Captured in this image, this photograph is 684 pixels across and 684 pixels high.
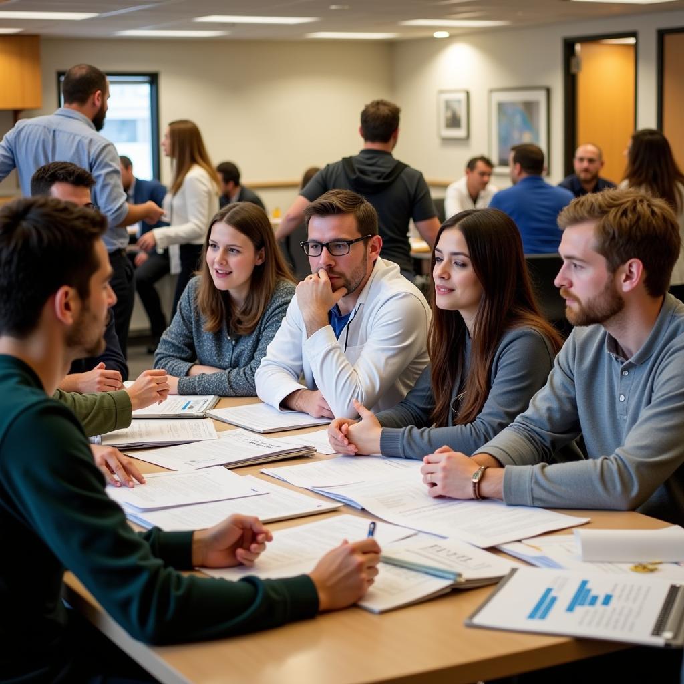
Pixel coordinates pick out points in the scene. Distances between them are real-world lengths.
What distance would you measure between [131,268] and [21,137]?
76 centimetres

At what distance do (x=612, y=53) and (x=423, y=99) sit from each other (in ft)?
7.17

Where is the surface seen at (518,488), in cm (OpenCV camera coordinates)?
(34, 28, 193)

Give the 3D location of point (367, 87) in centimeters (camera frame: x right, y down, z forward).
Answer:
(28, -284, 1127)

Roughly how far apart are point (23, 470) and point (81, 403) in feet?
3.94

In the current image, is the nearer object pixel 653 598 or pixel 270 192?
pixel 653 598

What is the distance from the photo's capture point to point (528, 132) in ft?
31.4

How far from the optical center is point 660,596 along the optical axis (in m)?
1.52

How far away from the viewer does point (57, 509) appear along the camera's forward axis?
131 cm

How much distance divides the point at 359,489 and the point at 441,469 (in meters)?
0.18

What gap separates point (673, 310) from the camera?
2.04 meters

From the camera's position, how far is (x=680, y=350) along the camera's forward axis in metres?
1.97

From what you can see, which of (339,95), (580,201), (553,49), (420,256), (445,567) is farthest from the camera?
(339,95)

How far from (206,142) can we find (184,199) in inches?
160

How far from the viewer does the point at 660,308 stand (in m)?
2.05

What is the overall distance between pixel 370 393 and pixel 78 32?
727 cm

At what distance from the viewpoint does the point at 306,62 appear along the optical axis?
1087cm

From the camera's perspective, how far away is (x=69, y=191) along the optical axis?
11.1ft

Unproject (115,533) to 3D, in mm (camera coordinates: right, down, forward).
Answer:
(-302, 256, 1353)

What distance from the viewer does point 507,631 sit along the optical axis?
1.43m

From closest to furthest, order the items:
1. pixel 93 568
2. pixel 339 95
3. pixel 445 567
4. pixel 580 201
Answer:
pixel 93 568, pixel 445 567, pixel 580 201, pixel 339 95

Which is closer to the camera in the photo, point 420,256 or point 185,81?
point 420,256
